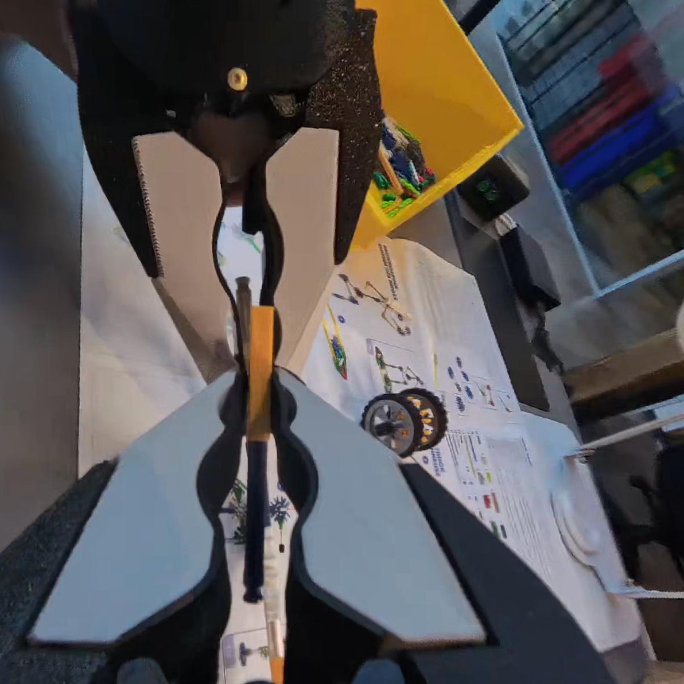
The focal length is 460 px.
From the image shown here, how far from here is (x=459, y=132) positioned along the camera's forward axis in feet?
1.96

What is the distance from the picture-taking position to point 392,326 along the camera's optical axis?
41.5cm

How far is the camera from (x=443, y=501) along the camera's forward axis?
0.09m

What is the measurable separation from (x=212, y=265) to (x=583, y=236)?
5059mm

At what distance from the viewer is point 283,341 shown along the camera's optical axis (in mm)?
161

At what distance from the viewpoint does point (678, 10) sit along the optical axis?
178.37 inches

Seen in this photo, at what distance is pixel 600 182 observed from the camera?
188.30 inches

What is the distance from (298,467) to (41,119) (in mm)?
272

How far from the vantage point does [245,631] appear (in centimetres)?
19.8

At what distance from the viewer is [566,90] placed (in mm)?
5154

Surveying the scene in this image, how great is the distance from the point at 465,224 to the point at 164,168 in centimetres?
55.2

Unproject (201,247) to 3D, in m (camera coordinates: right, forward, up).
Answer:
(-0.046, 0.150, 0.029)

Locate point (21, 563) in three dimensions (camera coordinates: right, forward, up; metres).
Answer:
(-0.051, 0.061, -0.035)

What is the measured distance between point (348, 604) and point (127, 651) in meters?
0.03

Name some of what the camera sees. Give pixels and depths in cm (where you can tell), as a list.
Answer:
- orange connector [260,344]: 13.1 cm
- dark blue rod [255,523]: 12.6 cm
- grey rod [243,309]
